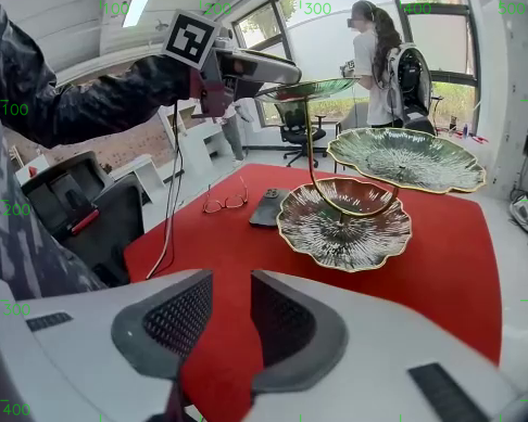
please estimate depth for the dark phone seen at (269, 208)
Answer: 17.0 inches
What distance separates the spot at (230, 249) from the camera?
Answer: 14.1 inches
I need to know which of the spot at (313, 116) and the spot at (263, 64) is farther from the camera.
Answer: the spot at (313, 116)
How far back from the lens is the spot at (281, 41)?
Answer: 73.4 inches
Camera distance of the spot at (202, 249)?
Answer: 14.7 inches
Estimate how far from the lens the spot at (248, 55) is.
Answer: 6.4 inches
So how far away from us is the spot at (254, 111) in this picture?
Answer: 119.3 inches
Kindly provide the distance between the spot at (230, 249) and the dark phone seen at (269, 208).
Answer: 5.7 inches
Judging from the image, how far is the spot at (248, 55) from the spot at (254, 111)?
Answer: 134.6 inches
